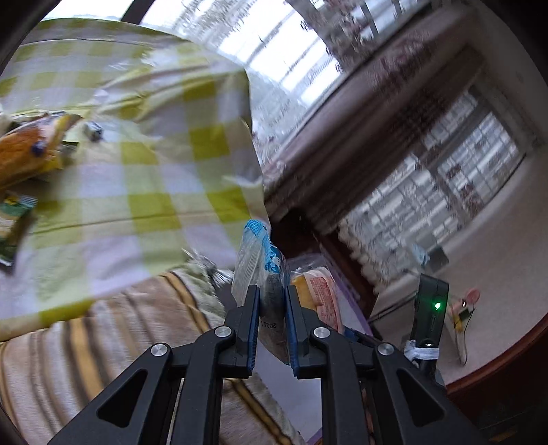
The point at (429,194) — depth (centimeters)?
~132.8 centimeters

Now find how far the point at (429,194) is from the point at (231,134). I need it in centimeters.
~170.5 centimeters

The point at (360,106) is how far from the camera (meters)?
~0.829 meters

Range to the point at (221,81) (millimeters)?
~285 millimeters

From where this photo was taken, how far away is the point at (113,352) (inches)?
~3.2 inches

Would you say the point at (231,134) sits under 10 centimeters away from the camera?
no

